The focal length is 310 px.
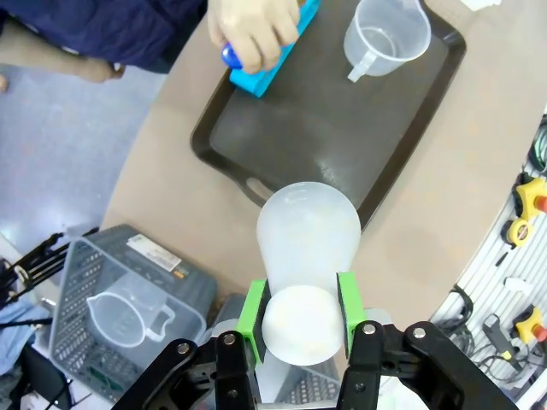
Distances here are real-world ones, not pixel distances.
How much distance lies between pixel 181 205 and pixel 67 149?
53.30 inches

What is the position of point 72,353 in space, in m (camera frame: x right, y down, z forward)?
(-0.398, 0.280, 0.469)

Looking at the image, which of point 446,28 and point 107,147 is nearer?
point 446,28

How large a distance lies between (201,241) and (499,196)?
525 millimetres

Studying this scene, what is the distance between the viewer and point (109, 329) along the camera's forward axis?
1.375 ft

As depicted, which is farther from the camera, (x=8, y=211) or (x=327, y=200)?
(x=8, y=211)

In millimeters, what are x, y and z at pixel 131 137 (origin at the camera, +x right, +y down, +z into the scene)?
(-692, -350, 1353)

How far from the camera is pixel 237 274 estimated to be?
49.9 cm

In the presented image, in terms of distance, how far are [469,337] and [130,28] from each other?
0.980m

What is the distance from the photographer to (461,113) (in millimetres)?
425

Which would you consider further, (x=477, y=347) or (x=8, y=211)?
(x=8, y=211)

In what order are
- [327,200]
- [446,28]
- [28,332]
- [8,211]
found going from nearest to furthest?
[327,200] → [446,28] → [28,332] → [8,211]

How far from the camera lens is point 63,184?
1.421m

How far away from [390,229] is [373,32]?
31.1 centimetres

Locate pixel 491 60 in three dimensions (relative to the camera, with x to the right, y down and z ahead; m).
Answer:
(0.374, -0.260, 0.400)

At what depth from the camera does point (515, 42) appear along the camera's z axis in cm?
38.5

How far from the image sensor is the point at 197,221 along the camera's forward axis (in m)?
0.482

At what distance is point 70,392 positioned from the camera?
1.270 metres

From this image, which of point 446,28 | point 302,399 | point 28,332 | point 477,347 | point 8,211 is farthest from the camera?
point 8,211

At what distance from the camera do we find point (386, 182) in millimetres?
433

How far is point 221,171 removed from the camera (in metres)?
0.436

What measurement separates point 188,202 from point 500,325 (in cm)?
82.0

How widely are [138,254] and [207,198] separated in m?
0.135
